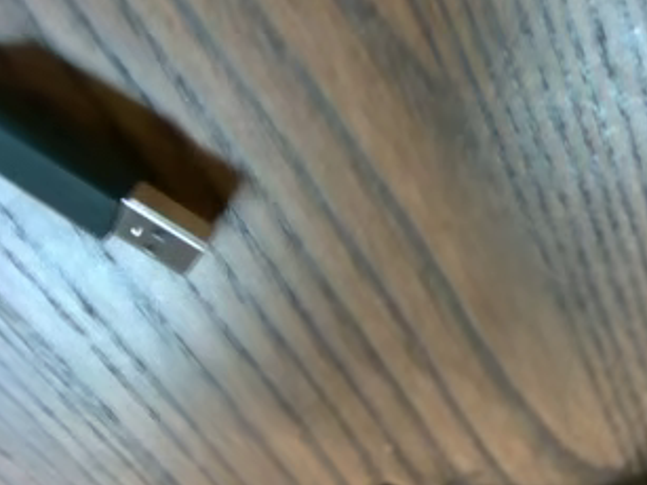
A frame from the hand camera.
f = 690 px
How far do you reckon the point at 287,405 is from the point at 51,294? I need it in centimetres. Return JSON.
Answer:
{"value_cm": 4.5}
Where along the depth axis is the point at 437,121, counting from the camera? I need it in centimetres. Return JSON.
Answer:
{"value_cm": 10.4}
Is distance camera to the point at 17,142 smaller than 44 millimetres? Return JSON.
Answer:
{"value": false}
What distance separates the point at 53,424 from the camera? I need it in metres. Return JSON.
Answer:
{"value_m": 0.135}
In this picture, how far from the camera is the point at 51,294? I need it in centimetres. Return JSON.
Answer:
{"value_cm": 12.3}
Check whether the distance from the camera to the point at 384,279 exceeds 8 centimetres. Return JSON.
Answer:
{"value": true}
